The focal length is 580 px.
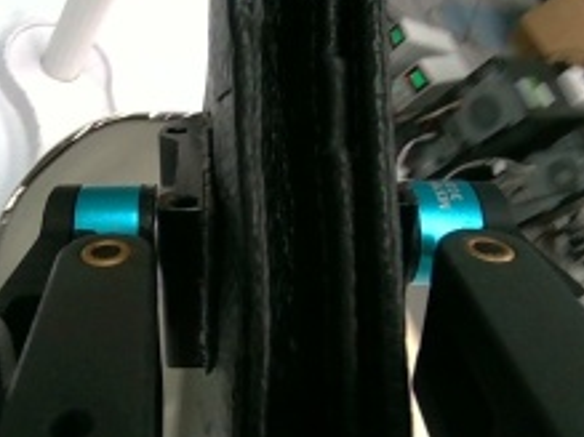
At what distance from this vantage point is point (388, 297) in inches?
2.77

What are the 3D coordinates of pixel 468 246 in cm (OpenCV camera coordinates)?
(2.3, 0.4, 7.9)

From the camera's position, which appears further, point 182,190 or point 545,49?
point 545,49

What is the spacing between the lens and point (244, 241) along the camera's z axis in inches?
2.80

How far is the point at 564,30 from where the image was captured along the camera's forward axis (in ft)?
7.24

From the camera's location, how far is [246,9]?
0.07 metres

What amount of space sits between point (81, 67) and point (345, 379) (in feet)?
0.86

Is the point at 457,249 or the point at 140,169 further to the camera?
the point at 140,169

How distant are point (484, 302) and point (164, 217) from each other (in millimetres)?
45

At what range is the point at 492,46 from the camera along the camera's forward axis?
7.522ft

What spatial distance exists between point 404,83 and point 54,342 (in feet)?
5.48

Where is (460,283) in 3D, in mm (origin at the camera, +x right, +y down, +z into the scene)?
(20, 8, 73)

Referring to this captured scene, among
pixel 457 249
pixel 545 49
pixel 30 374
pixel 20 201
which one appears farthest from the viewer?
pixel 545 49

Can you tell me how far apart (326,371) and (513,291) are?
0.077ft

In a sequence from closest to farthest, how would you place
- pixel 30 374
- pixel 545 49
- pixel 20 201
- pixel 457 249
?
pixel 30 374
pixel 457 249
pixel 20 201
pixel 545 49

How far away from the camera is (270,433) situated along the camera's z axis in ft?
0.23

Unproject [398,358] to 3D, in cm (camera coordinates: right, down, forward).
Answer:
(1.2, 1.6, 7.0)

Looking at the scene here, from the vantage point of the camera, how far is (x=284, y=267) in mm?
72

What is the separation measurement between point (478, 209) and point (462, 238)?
0.049 feet

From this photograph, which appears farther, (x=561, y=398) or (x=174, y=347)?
(x=174, y=347)

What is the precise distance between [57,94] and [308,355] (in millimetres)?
253

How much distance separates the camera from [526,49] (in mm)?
2320

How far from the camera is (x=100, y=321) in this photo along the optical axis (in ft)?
0.20
